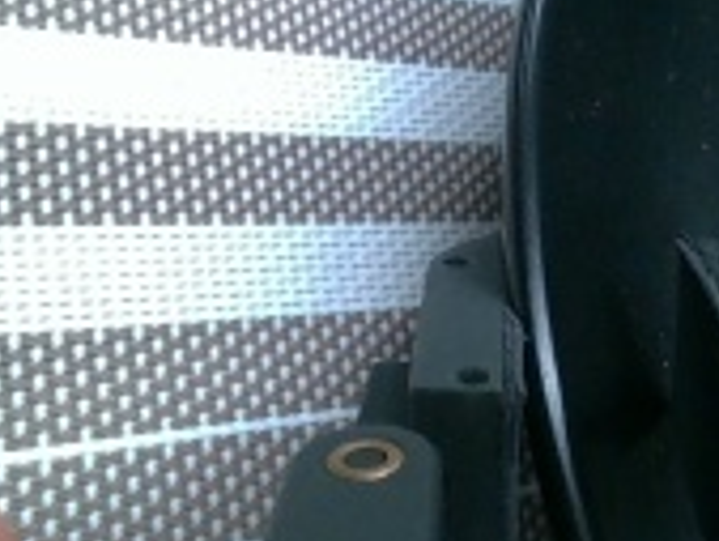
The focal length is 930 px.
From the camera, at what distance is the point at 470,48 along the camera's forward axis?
5.25 inches

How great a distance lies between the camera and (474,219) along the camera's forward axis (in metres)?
0.126

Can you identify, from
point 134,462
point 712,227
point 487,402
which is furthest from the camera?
point 712,227

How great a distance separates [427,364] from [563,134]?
32 millimetres

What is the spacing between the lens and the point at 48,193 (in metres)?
0.104

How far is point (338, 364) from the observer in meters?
0.112

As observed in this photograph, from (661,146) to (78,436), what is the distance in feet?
0.252

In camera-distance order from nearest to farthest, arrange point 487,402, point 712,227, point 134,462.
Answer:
point 487,402, point 134,462, point 712,227

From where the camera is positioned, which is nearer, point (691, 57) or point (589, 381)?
point (589, 381)

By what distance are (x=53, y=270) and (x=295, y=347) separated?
0.089 feet

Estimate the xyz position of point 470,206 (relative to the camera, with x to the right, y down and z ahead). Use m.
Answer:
(0.016, -0.009, 0.127)

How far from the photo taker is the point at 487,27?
136 mm

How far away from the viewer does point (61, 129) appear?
0.106m

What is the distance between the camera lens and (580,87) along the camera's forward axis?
0.099 m

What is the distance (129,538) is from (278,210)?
0.131 feet

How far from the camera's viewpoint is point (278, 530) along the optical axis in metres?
0.064

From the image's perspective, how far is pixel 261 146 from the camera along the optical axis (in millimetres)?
116

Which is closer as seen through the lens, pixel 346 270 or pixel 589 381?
pixel 589 381

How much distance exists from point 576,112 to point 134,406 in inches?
2.21

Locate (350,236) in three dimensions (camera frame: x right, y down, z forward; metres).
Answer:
(-0.001, -0.004, 0.118)

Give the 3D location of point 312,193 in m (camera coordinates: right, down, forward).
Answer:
(-0.005, -0.009, 0.117)
